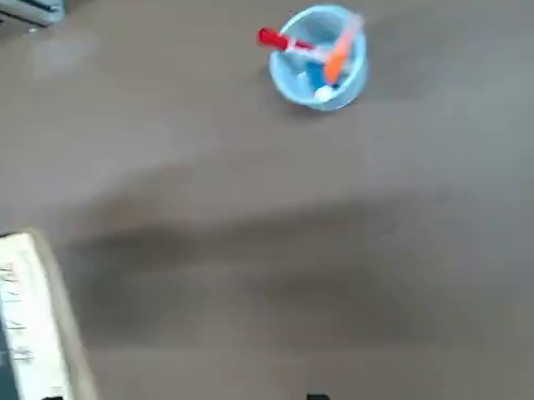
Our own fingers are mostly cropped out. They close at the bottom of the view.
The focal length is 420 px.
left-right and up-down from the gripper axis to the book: Left by 16.4 cm and up by 1.5 cm.
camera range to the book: 35.1 cm.
